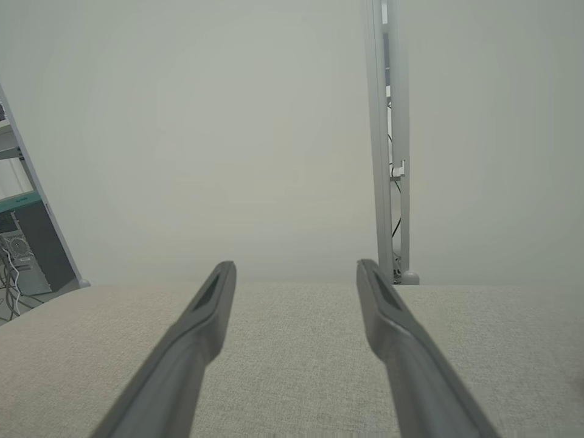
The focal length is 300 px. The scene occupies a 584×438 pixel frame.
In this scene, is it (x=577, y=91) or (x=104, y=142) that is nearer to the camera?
(x=577, y=91)

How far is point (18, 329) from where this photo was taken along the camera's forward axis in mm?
467

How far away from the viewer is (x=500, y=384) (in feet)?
0.761

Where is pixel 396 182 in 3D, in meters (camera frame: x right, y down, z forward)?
(0.232, -0.081, 0.670)

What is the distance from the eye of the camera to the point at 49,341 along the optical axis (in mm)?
416

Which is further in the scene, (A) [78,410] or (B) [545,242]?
(B) [545,242]

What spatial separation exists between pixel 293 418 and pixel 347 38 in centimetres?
66.8

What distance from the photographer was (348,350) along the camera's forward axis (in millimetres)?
308

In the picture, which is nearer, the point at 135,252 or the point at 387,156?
the point at 387,156

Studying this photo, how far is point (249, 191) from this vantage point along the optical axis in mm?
755

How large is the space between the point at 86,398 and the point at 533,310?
494 mm

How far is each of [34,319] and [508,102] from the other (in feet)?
3.093

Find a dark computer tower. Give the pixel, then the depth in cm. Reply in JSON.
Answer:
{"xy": [19, 255], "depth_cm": 132.6}

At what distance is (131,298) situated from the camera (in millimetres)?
511

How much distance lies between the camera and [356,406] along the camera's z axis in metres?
0.239

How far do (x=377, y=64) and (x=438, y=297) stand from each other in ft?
1.610

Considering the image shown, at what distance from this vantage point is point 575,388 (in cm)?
22.0

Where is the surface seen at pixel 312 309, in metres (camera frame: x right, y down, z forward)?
(0.028, 0.126, 0.408)
